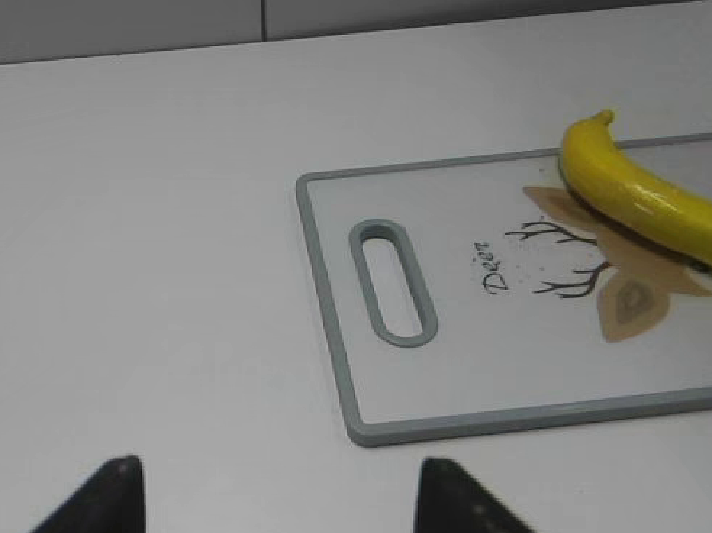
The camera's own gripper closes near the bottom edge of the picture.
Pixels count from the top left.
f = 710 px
lens-to-cutting board at (x=524, y=313) distance (cm): 43.3
